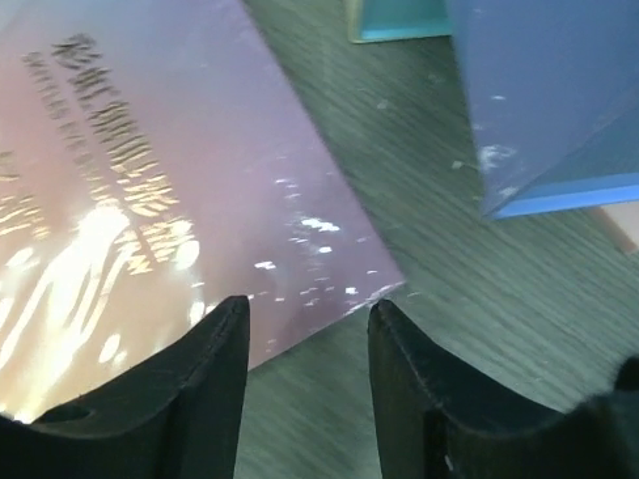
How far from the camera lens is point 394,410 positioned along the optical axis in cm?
9.5

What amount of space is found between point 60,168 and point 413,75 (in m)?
0.128

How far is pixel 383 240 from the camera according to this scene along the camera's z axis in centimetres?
19.8

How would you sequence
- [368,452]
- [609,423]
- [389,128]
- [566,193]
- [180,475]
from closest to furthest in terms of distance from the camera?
[609,423]
[180,475]
[566,193]
[368,452]
[389,128]

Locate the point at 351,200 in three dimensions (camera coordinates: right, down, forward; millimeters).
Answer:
(11, -13, 193)

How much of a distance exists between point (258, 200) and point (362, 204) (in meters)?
0.036

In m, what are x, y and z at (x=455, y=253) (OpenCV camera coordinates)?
(0.047, 0.005, 0.198)

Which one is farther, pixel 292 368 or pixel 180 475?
pixel 292 368

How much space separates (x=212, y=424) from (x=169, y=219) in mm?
104

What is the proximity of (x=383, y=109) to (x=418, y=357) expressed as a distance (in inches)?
5.01

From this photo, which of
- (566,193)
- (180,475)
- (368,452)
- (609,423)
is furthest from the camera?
(368,452)

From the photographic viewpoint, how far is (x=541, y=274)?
0.198 meters

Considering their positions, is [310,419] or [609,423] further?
[310,419]

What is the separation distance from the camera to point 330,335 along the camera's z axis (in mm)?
191

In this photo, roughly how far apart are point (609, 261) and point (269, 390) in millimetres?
127

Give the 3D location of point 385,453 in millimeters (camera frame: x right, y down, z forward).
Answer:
(12, 40, 106)

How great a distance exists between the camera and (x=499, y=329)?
0.636 ft

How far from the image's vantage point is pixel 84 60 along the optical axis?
193 mm

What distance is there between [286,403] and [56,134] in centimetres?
11.8

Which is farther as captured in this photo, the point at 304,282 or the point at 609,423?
the point at 304,282

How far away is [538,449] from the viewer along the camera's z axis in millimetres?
43

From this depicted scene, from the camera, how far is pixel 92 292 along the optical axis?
180 millimetres

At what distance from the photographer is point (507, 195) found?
0.340ft
